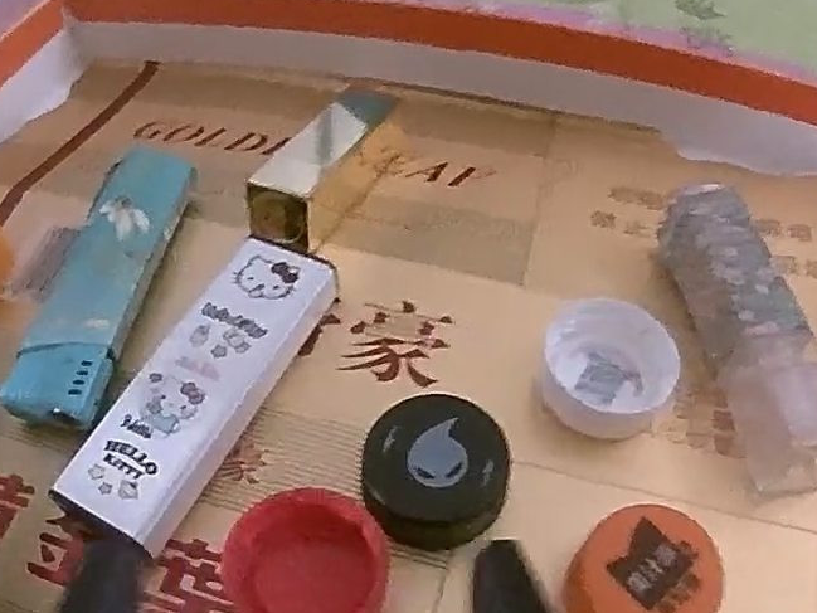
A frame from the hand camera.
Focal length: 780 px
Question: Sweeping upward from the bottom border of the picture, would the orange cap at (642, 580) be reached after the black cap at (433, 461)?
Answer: no

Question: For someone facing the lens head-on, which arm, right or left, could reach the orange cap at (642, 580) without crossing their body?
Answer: left

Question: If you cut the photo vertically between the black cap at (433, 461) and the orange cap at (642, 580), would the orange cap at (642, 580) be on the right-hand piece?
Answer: yes

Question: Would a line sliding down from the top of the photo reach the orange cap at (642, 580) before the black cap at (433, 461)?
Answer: no

